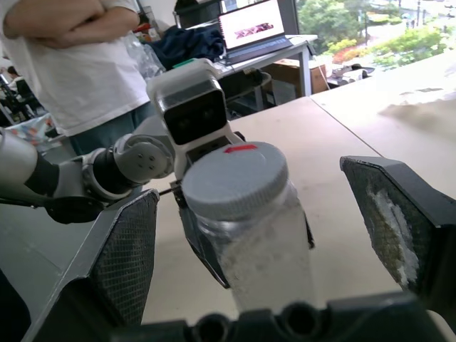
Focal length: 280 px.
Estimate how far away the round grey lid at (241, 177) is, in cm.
11.0
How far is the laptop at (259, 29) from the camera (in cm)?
148.7
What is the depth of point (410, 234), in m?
0.065
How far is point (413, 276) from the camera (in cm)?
6.6
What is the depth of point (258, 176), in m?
0.107
